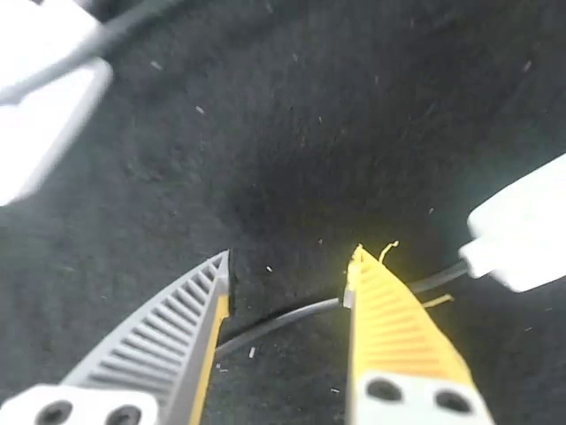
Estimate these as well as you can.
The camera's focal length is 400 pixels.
range to the white socket block at x=522, y=230:
127 mm
deeper object, the point at x=118, y=235 vs the point at x=144, y=404:
The point at x=118, y=235
the point at x=67, y=74/the point at x=263, y=65 closer to camera:
The point at x=67, y=74
the point at x=489, y=208 depth (from camera):
136 mm
